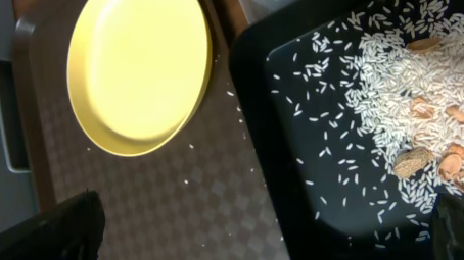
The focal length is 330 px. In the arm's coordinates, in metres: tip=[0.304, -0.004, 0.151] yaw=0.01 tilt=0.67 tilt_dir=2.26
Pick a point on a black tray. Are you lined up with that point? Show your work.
Black tray: at (337, 257)
Going straight down, the gripper lands at: (362, 165)
Offset right in the picture ≈ -0.019 m
Offset up in the picture ≈ -0.067 m
Picture right, in the arm's axes = (cos(yaw), sin(yaw)) = (cos(0.01), sin(0.01)) = (1.000, 0.010)
Picture up, in the arm's axes = (-sin(yaw), cos(yaw)) = (-0.010, 1.000)
Move = offset right × picture right + offset up × picture up = -0.019 × (1.000, 0.010) + (-0.067) × (-0.010, 1.000) = (-0.018, -0.067) m
New position = tip + move = (0.304, -0.004) + (-0.018, -0.067) = (0.286, -0.071) m
Length of the move = √((-0.018)² + (-0.067)²) = 0.069 m
Lined up (within 0.02 m)? 0.069 ≥ 0.02, so no
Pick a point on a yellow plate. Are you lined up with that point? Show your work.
Yellow plate: at (139, 54)
Going straight down, the gripper lands at: (362, 165)
Offset right in the picture ≈ -0.214 m
Offset up in the picture ≈ 0.099 m
Picture right, in the arm's axes = (cos(yaw), sin(yaw)) = (cos(0.01), sin(0.01)) = (1.000, 0.010)
Picture up, in the arm's axes = (-sin(yaw), cos(yaw)) = (-0.010, 1.000)
Move = offset right × picture right + offset up × picture up = -0.214 × (1.000, 0.010) + 0.099 × (-0.010, 1.000) = (-0.215, 0.097) m
New position = tip + move = (0.304, -0.004) + (-0.215, 0.097) = (0.089, 0.093) m
Length of the move = √((-0.215)² + 0.097²) = 0.236 m
Lined up (within 0.02 m)? 0.236 ≥ 0.02, so no
